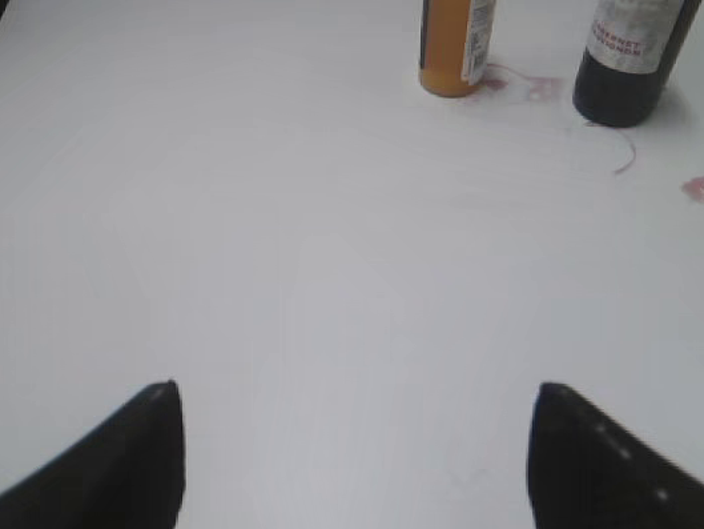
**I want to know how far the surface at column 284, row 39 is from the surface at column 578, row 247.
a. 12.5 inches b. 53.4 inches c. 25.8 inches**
a

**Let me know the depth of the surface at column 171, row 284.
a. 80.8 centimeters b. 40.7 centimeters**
b

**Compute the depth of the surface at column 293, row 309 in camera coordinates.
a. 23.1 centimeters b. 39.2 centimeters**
b

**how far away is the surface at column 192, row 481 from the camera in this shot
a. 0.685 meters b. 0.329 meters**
b

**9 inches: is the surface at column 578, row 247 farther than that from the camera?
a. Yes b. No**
a

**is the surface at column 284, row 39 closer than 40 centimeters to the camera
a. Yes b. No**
b

